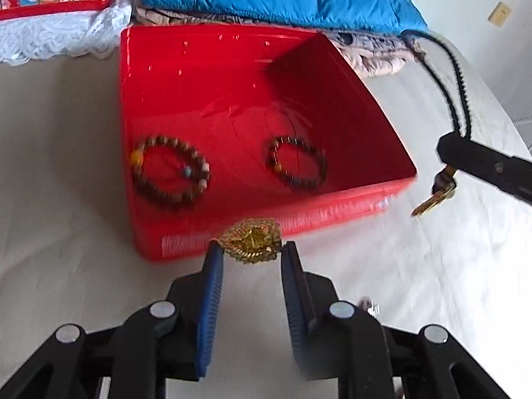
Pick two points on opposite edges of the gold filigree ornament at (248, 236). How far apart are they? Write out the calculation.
Actual span ≈ 1.9 cm
Edge pixels: (245, 219), (254, 263)
Apparent span = √((254 - 245)² + (263 - 219)²) = 45 px
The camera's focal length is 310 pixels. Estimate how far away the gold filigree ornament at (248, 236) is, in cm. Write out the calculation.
Distance from the camera = focal length × actual span / apparent span = 310 × 1.9 / 45 = 13.1 cm
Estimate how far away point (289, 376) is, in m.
0.204
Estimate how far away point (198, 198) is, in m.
0.271
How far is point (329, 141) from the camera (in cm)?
35.4
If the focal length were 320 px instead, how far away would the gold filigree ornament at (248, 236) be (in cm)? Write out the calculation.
Distance from the camera = focal length × actual span / apparent span = 320 × 1.9 / 45 = 13.5 cm
